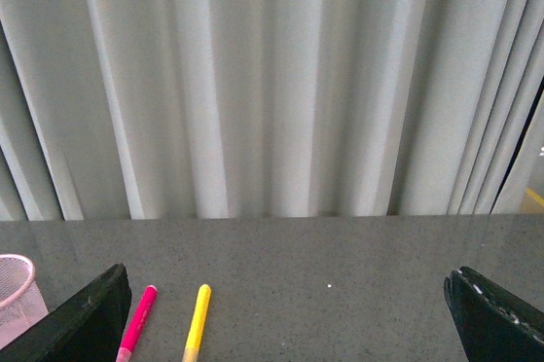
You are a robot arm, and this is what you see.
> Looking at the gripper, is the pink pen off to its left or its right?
left
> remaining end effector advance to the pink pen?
~0.211 m
